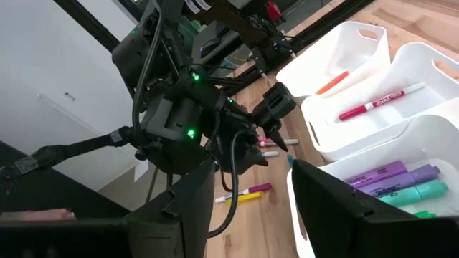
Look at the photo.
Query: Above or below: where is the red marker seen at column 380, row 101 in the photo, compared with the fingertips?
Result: Above
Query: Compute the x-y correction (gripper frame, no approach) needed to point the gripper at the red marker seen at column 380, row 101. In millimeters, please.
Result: Right: 240mm; down: 40mm
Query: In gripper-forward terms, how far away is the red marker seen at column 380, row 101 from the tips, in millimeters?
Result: ~293mm
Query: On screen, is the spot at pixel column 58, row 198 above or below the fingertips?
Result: Below
